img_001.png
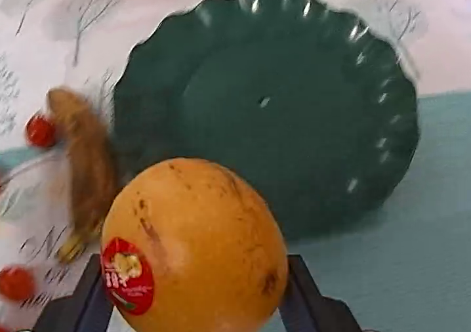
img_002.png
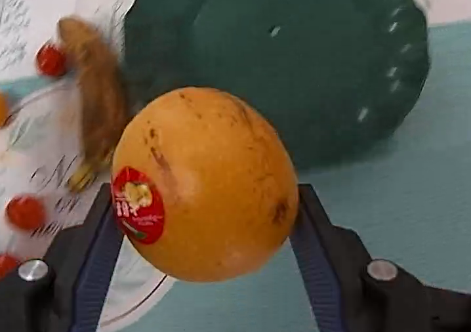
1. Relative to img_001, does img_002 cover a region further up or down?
Down
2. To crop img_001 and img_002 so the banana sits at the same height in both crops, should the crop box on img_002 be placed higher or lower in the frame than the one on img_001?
Higher
